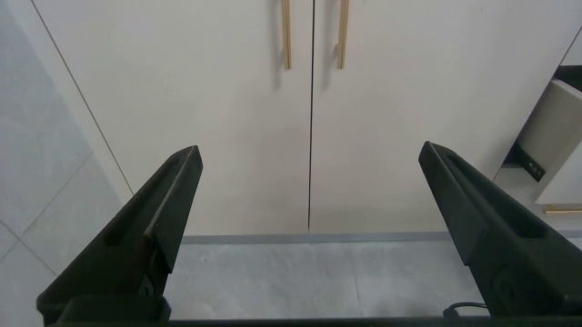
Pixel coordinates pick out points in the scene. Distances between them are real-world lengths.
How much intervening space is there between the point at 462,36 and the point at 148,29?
1.597 ft

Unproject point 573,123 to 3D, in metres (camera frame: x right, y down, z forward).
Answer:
(0.466, -0.075, 0.479)

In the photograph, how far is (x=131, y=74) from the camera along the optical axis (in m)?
0.493

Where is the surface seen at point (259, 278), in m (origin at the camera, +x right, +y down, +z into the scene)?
(-0.086, 0.304, 0.813)

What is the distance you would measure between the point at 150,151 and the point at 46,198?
0.186 meters

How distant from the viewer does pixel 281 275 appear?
81.7 cm

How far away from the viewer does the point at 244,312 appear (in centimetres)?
74.7

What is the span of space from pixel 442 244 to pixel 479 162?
1.133 feet

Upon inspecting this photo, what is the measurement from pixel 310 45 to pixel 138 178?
1.507 feet

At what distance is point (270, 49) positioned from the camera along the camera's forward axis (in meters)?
0.470

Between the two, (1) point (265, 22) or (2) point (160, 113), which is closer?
(1) point (265, 22)

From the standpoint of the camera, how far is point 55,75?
0.491 m

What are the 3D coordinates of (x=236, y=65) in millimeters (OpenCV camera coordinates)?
(-89, -170, 487)

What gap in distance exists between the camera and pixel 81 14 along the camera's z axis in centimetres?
43.2

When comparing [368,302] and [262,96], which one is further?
[368,302]

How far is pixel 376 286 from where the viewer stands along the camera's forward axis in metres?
0.787

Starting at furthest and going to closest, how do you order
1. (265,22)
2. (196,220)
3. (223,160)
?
(196,220) > (223,160) > (265,22)

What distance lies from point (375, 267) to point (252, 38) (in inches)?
26.43

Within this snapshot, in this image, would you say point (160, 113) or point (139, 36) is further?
point (160, 113)

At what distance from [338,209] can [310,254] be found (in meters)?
0.210

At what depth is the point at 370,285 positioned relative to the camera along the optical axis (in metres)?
0.789

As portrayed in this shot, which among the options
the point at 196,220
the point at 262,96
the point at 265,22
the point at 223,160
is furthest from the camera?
the point at 196,220

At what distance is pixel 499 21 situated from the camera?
442 millimetres
